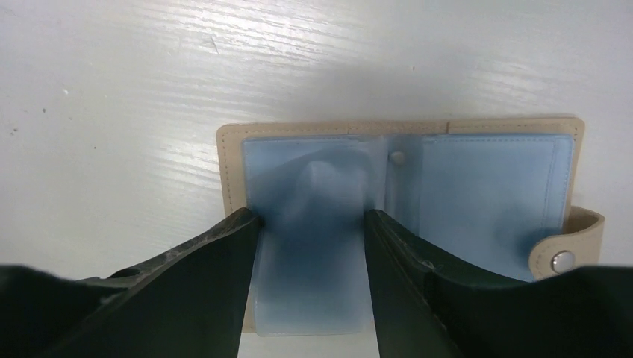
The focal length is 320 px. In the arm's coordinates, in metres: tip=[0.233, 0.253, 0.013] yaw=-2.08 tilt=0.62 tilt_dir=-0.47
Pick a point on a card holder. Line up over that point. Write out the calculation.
Card holder: pixel (486, 187)
Where the gripper would land: (308, 217)
Gap right in the image ≈ 0.079 m
Gap up in the image ≈ 0.015 m
Image right, in the arm's axes = (cos(yaw), sin(yaw)) = (cos(-2.08), sin(-2.08)) = (-0.487, -0.873)
Image up, in the arm's axes = (-sin(yaw), cos(yaw)) = (0.873, -0.487)
Move = gap right × image right + gap up × image up = 0.079 × (-0.487, -0.873) + 0.015 × (0.873, -0.487) = (-0.025, -0.076) m
Target = tip + move = (0.233, 0.253) + (-0.025, -0.076) = (0.208, 0.177) m
Length of the move = √((-0.025)² + (-0.076)²) = 0.080 m
Lined up before the move (within 0.02 m)? 0.080 ≥ 0.02, so no
